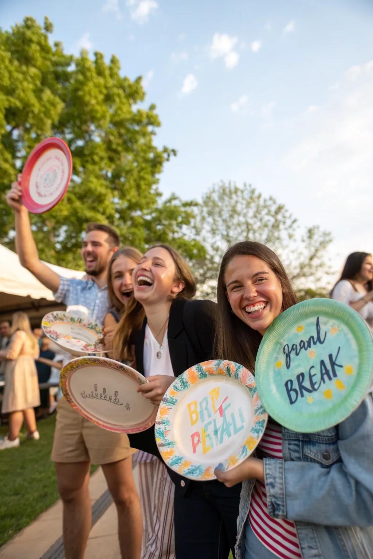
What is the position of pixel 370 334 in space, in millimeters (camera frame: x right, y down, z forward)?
(505, 151, 1027)

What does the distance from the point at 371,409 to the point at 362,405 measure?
2 cm

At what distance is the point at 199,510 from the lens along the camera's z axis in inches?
65.6

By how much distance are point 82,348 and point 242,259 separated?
4.31ft

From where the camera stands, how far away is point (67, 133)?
13.5 metres

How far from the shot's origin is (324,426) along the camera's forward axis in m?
1.01

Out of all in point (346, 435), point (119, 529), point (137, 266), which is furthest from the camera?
point (119, 529)

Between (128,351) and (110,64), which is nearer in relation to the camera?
(128,351)

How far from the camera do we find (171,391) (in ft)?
4.95

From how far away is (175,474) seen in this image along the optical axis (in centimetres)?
175

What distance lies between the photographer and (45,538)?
10.5ft

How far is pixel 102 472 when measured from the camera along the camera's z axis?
16.3 ft

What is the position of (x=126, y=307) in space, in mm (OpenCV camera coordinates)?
(-379, 180, 2383)

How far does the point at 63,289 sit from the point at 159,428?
1724mm

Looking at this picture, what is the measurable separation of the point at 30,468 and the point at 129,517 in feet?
11.0

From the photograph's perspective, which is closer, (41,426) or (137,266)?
(137,266)

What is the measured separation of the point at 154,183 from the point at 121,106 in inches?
125

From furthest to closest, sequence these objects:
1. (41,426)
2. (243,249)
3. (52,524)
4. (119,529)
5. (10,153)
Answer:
(10,153)
(41,426)
(52,524)
(119,529)
(243,249)

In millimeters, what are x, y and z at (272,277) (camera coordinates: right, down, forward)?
(337, -9, 1464)

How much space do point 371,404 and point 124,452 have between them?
186cm

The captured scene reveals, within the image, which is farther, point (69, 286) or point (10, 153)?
point (10, 153)

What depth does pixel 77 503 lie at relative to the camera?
97.4 inches

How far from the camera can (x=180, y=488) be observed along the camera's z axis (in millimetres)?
1707
